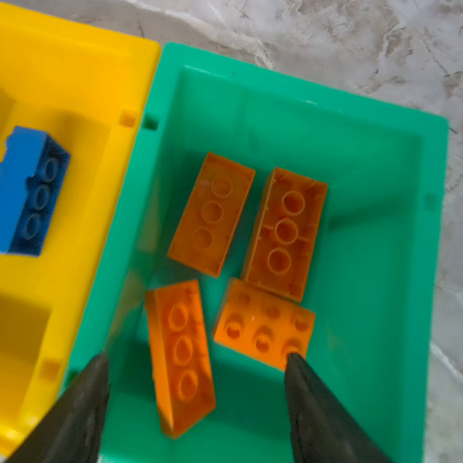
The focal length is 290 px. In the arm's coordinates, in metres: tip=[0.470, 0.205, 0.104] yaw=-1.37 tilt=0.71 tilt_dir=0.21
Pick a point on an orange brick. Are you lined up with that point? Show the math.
Orange brick: pixel (279, 252)
Where the gripper would land if lowered straight down: (199, 339)
Error right in the image ≈ 0.044 m
Error up in the image ≈ 0.042 m
Image right, in the arm's axes = (cos(yaw), sin(yaw)) = (cos(-1.37), sin(-1.37)) = (0.199, -0.980)
Image up, in the arm's axes = (-sin(yaw), cos(yaw)) = (0.980, 0.199)
Move = error right × image right + error up × image up = 0.044 × (0.199, -0.980) + 0.042 × (0.980, 0.199) = (0.050, -0.035) m
New position = tip + move = (0.470, 0.205) + (0.050, -0.035) = (0.520, 0.170) m
Length of the move = √(0.050² + (-0.035)²) = 0.061 m
Lined up (within 0.02 m)? 0.061 ≥ 0.02, so no
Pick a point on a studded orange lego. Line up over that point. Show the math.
Studded orange lego: pixel (184, 386)
Where the gripper would land if lowered straight down: (199, 339)
Error right in the image ≈ -0.007 m
Error up in the image ≈ -0.020 m
Image right, in the arm's axes = (cos(yaw), sin(yaw)) = (cos(-1.37), sin(-1.37)) = (0.199, -0.980)
Image up, in the arm's axes = (-sin(yaw), cos(yaw)) = (0.980, 0.199)
Move = error right × image right + error up × image up = -0.007 × (0.199, -0.980) + (-0.020) × (0.980, 0.199) = (-0.021, 0.003) m
New position = tip + move = (0.470, 0.205) + (-0.021, 0.003) = (0.449, 0.208) m
Length of the move = √((-0.021)² + 0.003²) = 0.021 m
Lined up before moving (within 0.02 m)? 0.021 ≥ 0.02, so no
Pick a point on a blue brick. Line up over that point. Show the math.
Blue brick: pixel (10, 231)
Where the gripper would land if lowered straight down: (199, 339)
Error right in the image ≈ -0.099 m
Error up in the image ≈ 0.050 m
Image right, in the arm's axes = (cos(yaw), sin(yaw)) = (cos(-1.37), sin(-1.37)) = (0.199, -0.980)
Image up, in the arm's axes = (-sin(yaw), cos(yaw)) = (0.980, 0.199)
Move = error right × image right + error up × image up = -0.099 × (0.199, -0.980) + 0.050 × (0.980, 0.199) = (0.029, 0.107) m
New position = tip + move = (0.470, 0.205) + (0.029, 0.107) = (0.499, 0.312) m
Length of the move = √(0.029² + 0.107²) = 0.111 m
Lined up before moving (within 0.02 m)? 0.111 ≥ 0.02, so no
